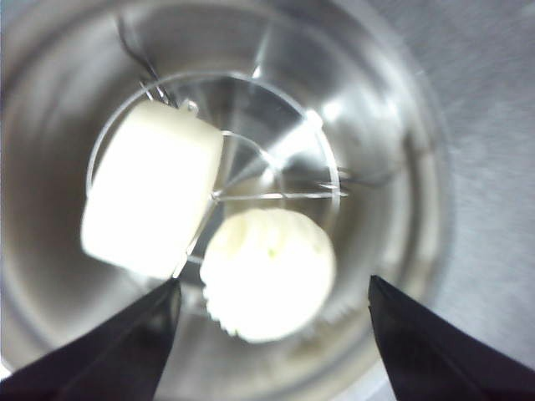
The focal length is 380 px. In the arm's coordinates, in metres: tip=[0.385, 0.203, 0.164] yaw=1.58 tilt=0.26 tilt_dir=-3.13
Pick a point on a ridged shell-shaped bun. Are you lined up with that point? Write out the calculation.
Ridged shell-shaped bun: at (269, 274)
Going straight down, the gripper lands at: (276, 276)
Gap right in the image ≈ -0.003 m
Gap up in the image ≈ 0.000 m
Image right, in the arm's axes = (cos(yaw), sin(yaw)) = (cos(1.58), sin(1.58)) = (-0.009, 1.000)
Image up, in the arm's axes = (-sin(yaw), cos(yaw)) = (-1.000, -0.009)
Move = gap right × image right + gap up × image up = -0.003 × (-0.009, 1.000) + 0.000 × (-1.000, -0.009) = (0.000, -0.003) m
Goal = tip + move = (0.385, 0.203) + (0.000, -0.003) = (0.385, 0.200) m
Distance to move = √(0.000² + (-0.003)²) = 0.003 m
Lined up (within 0.02 m)? 0.003 < 0.02, so yes
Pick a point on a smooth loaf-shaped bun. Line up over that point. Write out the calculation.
Smooth loaf-shaped bun: at (150, 200)
Going straight down, the gripper lands at: (276, 276)
Gap right in the image ≈ -0.045 m
Gap up in the image ≈ 0.026 m
Image right, in the arm's axes = (cos(yaw), sin(yaw)) = (cos(1.58), sin(1.58)) = (-0.009, 1.000)
Image up, in the arm's axes = (-sin(yaw), cos(yaw)) = (-1.000, -0.009)
Move = gap right × image right + gap up × image up = -0.045 × (-0.009, 1.000) + 0.026 × (-1.000, -0.009) = (-0.026, -0.045) m
Goal = tip + move = (0.385, 0.203) + (-0.026, -0.045) = (0.359, 0.158) m
Distance to move = √((-0.026)² + (-0.045)²) = 0.052 m
Already lined up (within 0.02 m)? 0.052 ≥ 0.02, so no
